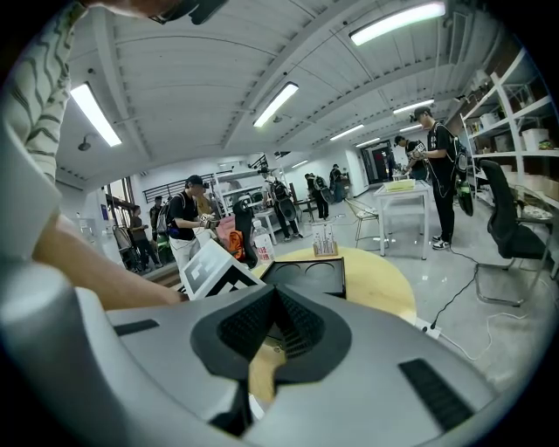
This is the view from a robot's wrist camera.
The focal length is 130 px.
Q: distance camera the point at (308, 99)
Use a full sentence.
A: The distance from the camera to the point at (308, 99) comes out to 7.3 feet.
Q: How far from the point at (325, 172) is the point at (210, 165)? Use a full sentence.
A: Measured point to point, the point at (210, 165) and the point at (325, 172) are 15.5 feet apart.
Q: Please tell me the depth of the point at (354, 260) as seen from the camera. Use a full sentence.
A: The depth at the point at (354, 260) is 1.5 feet.
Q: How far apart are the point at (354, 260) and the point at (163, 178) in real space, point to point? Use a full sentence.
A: The vector from the point at (354, 260) to the point at (163, 178) has a length of 23.6 feet.
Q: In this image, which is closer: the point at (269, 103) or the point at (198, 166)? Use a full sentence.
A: Of the point at (269, 103) and the point at (198, 166), nearest the camera position is the point at (269, 103).
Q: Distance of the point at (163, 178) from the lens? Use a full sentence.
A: Looking through the camera, the point at (163, 178) is about 15.3 feet away.
